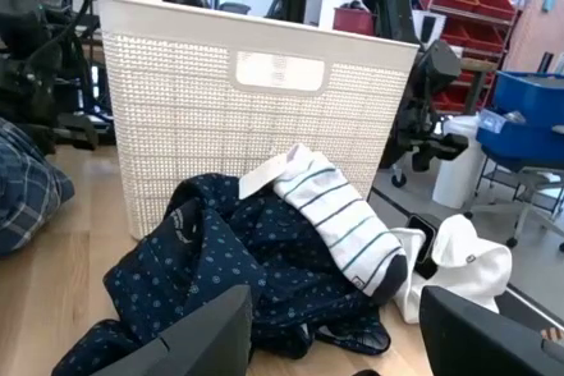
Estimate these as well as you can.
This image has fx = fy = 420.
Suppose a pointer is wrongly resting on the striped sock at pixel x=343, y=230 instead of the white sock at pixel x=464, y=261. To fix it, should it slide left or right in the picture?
right

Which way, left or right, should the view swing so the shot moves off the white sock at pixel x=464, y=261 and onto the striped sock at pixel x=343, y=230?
left

